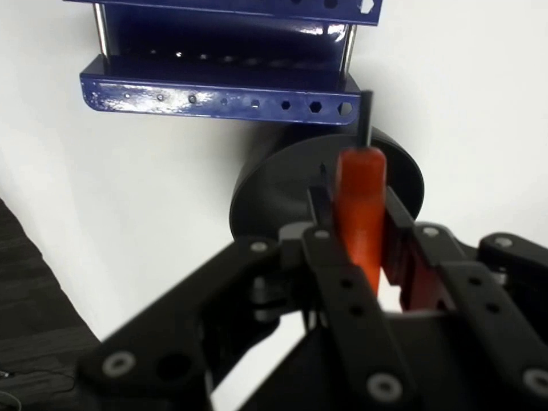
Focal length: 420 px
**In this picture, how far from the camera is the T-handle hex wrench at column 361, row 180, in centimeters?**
14.6

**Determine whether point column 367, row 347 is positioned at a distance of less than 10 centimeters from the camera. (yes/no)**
Yes

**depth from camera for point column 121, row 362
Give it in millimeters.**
81

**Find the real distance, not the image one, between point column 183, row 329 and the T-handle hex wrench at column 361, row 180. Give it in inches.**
3.3

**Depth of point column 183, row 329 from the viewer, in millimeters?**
89

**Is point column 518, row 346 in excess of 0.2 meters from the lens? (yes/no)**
No

